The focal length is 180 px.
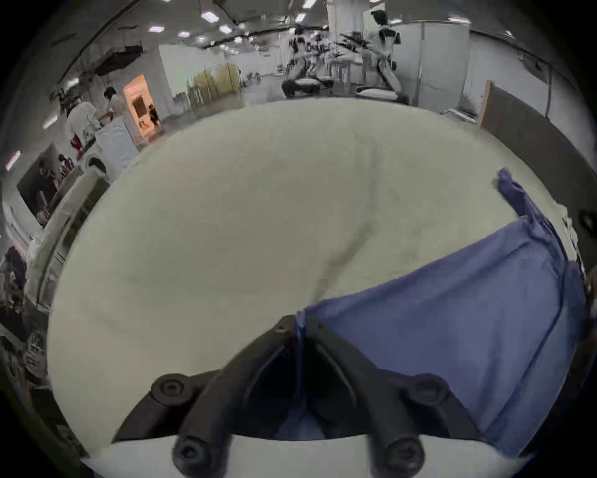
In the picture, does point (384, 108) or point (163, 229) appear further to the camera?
point (384, 108)

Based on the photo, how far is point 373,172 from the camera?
0.728 feet

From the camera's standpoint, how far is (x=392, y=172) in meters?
0.220

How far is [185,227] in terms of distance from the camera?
197 millimetres

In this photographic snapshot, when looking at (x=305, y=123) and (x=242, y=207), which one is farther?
(x=305, y=123)

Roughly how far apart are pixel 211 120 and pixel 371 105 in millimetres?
642

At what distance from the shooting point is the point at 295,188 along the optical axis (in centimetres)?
21.5

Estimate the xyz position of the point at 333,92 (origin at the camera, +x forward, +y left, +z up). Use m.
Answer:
(2.876, -0.742, 3.162)

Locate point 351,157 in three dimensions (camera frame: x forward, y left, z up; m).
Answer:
(0.249, -0.082, 0.129)

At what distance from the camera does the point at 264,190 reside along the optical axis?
218 millimetres

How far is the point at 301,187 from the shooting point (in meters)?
0.215

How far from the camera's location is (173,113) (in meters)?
3.976

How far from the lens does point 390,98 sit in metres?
1.515

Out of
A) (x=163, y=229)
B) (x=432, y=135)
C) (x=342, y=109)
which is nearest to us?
(x=163, y=229)

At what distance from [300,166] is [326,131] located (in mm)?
153

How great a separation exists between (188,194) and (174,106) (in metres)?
6.997

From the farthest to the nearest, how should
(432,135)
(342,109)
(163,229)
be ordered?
(342,109) > (432,135) > (163,229)

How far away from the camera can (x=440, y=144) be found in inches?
11.78

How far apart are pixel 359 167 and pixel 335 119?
25.6cm

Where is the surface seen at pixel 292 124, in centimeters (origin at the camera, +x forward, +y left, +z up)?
(36.6, 1.6, 27.7)

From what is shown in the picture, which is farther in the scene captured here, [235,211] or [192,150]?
[192,150]

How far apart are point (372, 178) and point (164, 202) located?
0.328 meters

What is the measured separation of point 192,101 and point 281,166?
7.321 metres
